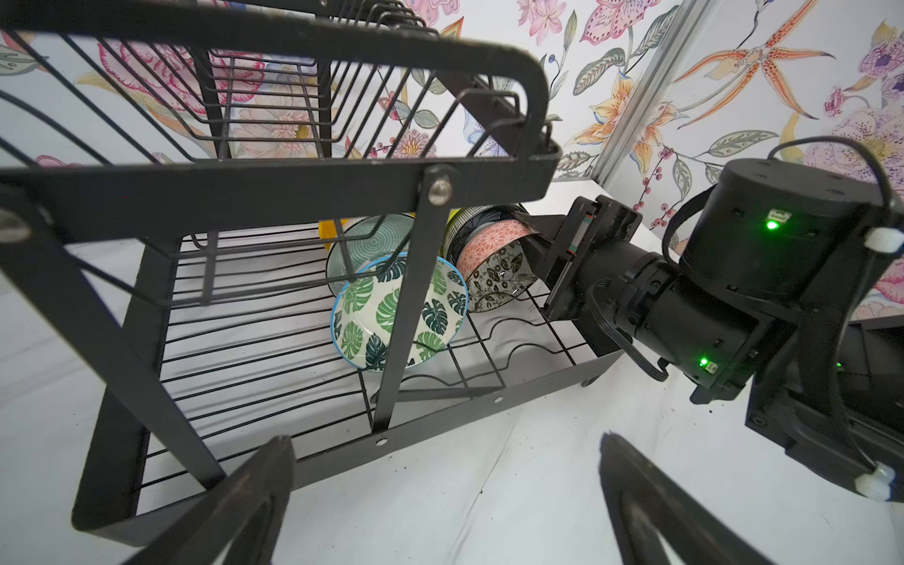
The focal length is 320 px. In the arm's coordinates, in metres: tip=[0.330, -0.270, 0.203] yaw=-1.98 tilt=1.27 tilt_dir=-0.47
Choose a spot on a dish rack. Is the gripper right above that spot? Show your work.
Dish rack: at (498, 399)
Spot straight below the gripper: (391, 558)
Error right in the image ~ 0.071 m
Error up in the image ~ 0.086 m
Image right, in the arm's axes = (cos(yaw), sin(yaw)) = (cos(-1.98), sin(-1.98)) = (-0.398, -0.917)
Image up, in the arm's axes = (-sin(yaw), cos(yaw)) = (0.917, -0.398)
Move = error right * image right + error up * image up = 0.071 * (-0.398, -0.917) + 0.086 * (0.917, -0.398) = (0.051, -0.099) m
Target = tip + move = (0.330, -0.270) + (0.051, -0.099) = (0.381, -0.369) m
Length of the move = sqrt(0.051**2 + (-0.099)**2) = 0.111 m
Lined up (within 0.02 m)? 0.111 >= 0.02, so no
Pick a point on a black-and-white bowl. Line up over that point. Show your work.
Black-and-white bowl: at (494, 276)
Spot straight below the gripper: (391, 558)
Error right in the image ~ 0.081 m
Error up in the image ~ 0.218 m
Image right, in the arm's axes = (cos(yaw), sin(yaw)) = (cos(-1.98), sin(-1.98)) = (-0.398, -0.917)
Image up, in the arm's axes = (-sin(yaw), cos(yaw)) = (0.917, -0.398)
Move = error right * image right + error up * image up = 0.081 * (-0.398, -0.917) + 0.218 * (0.917, -0.398) = (0.168, -0.161) m
Target = tip + move = (0.330, -0.270) + (0.168, -0.161) = (0.498, -0.431) m
Length of the move = sqrt(0.168**2 + (-0.161)**2) = 0.233 m
Lined up before moving (within 0.02 m)? 0.233 >= 0.02, so no
